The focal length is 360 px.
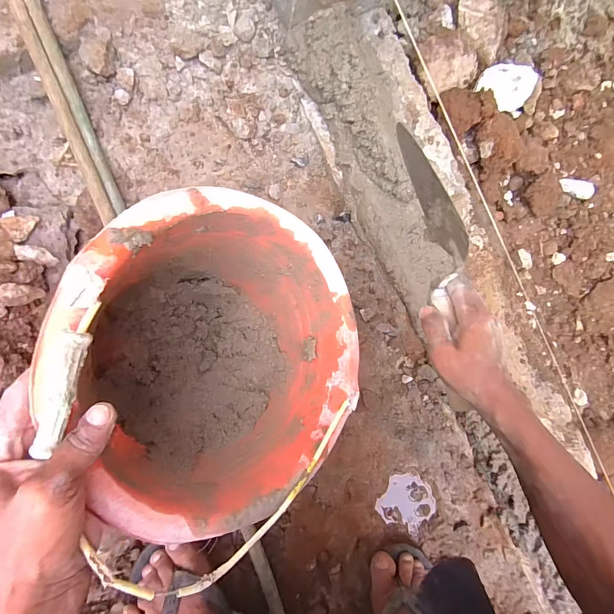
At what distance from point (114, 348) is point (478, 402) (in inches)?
15.37

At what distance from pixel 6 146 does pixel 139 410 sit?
40.4 cm

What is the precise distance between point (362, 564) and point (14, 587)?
1.554 ft

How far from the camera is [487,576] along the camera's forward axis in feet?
1.819

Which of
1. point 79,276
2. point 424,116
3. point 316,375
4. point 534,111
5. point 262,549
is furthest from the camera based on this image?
point 534,111

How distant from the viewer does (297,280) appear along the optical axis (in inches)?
16.50

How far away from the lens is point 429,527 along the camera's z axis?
0.553m

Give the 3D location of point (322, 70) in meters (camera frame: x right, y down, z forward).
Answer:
(0.020, -0.317, 0.490)

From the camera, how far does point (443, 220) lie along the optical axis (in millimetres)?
370

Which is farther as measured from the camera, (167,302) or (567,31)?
(567,31)

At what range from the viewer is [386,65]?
557 mm

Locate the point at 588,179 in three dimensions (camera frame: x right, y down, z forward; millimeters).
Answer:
(500, -226, 647)

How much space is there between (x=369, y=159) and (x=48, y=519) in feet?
1.650

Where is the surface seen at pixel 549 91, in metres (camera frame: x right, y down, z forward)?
(0.424, -0.378, 0.638)

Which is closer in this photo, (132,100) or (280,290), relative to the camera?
(280,290)

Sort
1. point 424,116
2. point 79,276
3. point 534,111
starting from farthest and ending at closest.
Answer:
point 534,111, point 424,116, point 79,276

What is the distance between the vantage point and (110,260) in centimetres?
25.5

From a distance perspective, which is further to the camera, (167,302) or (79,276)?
(167,302)

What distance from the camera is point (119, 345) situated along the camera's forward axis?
42.5 centimetres

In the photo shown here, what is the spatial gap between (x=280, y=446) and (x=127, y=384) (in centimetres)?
19.1

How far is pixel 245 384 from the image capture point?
1.519 feet

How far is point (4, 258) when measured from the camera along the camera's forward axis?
1.467ft

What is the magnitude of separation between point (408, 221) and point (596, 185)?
0.392 metres
